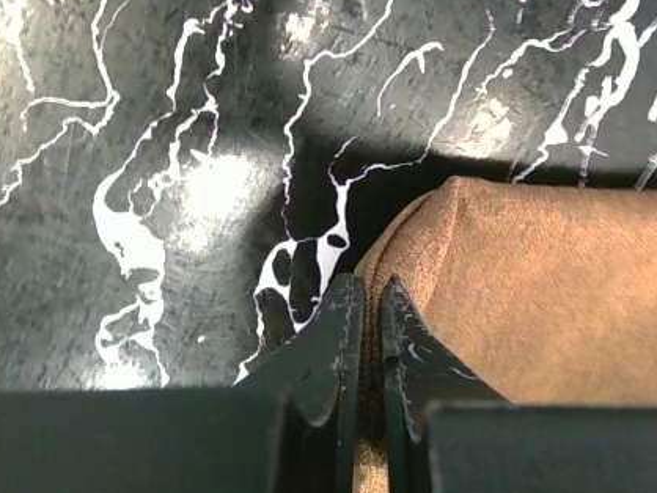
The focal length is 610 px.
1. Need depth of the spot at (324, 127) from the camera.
18.4 cm
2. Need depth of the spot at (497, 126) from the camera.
19.4 cm
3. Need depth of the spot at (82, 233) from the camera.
18.7 cm
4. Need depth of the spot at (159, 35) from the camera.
16.2 cm
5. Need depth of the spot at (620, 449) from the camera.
3.2 cm
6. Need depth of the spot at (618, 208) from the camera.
20.8 cm
